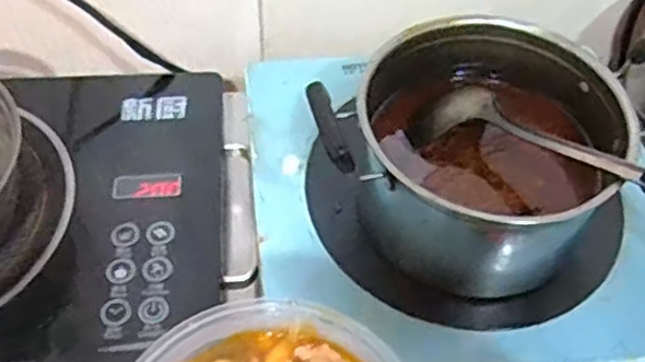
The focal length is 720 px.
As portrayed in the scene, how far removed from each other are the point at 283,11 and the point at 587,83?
313 millimetres

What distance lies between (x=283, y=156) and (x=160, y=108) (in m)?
0.12

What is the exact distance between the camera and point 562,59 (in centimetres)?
52.7

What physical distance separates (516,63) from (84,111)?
0.44 meters

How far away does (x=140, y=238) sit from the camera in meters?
0.55

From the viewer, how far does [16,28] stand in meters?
0.68

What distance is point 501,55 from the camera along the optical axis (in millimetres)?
548

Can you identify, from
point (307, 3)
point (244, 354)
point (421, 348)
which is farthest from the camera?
point (307, 3)

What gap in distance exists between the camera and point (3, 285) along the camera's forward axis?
54.2 centimetres

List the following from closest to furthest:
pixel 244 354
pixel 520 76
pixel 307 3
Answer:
pixel 244 354, pixel 520 76, pixel 307 3

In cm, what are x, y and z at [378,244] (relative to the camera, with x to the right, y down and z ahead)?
(4.3, 4.8, 54.7)

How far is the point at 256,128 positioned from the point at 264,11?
0.501ft

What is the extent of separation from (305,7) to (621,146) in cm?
34.9

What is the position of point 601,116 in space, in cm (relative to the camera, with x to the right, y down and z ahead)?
(20.5, -4.7, 52.7)

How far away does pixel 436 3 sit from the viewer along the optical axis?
71.3 cm

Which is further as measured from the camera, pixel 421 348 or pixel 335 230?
pixel 335 230

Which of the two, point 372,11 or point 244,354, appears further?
point 372,11

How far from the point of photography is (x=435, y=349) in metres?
0.50

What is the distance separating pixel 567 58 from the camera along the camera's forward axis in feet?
1.72

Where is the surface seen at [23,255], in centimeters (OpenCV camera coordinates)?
(-22.3, 5.5, 54.4)

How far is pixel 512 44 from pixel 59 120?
1.506 ft

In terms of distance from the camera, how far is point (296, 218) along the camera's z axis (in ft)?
1.83

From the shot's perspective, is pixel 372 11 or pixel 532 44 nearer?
pixel 532 44
